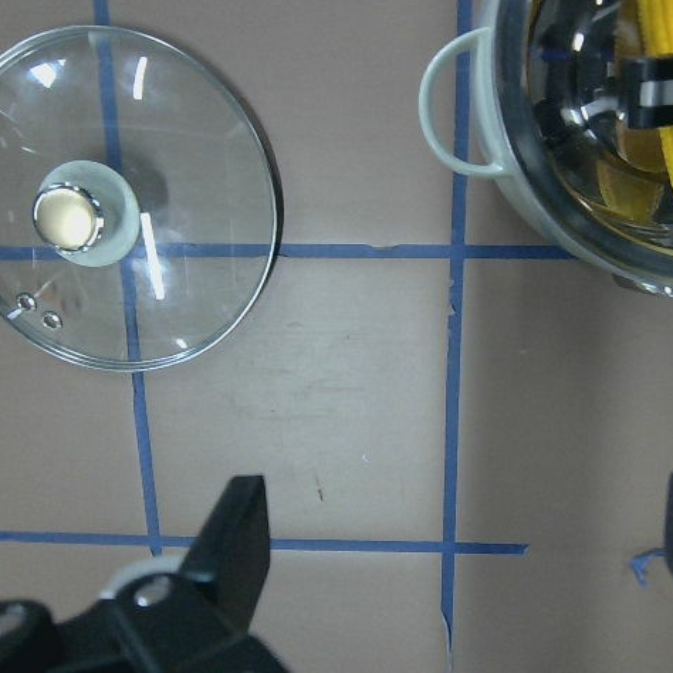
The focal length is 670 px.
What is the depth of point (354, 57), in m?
0.441
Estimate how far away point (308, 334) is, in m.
0.493
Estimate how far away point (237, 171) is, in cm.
46.2
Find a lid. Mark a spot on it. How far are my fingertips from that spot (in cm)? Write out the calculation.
Where the fingertips would meet: at (465, 491), depth ≈ 15.9 cm
Lid: at (117, 219), depth ≈ 43.0 cm
Forward = object depth - fingertip depth = 43.0 - 15.9 = 27.1 cm
Right of the fingertips ≈ -20.6 cm
Down from the fingertips ≈ -11.0 cm
Total distance = √(forward² + right² + down²) = √(27.1² + (-20.6)² + (-11.0)²) = 35.8 cm
